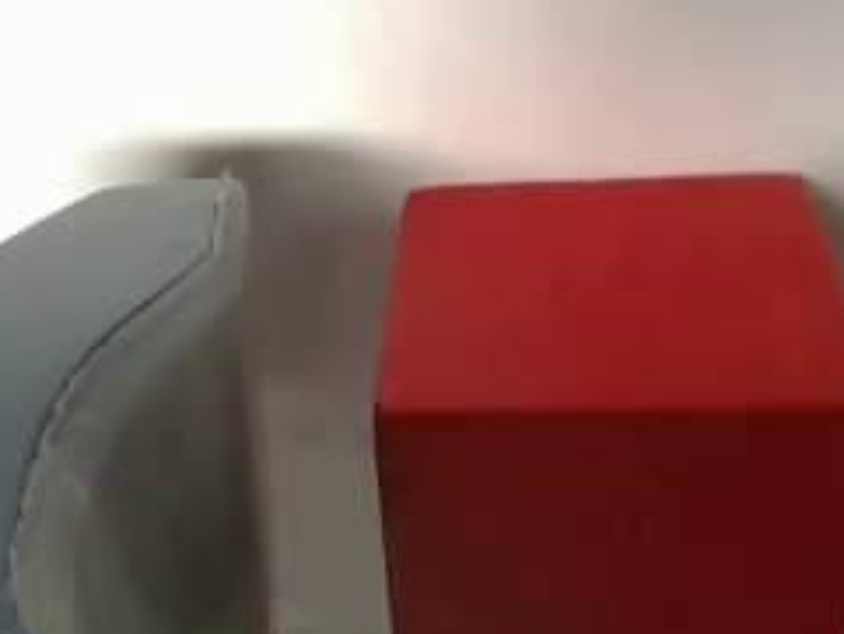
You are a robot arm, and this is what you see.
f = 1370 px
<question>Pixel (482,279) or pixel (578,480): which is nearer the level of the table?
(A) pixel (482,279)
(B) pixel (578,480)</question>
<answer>A</answer>
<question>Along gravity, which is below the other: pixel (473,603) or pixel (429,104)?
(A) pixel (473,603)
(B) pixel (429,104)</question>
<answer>B</answer>
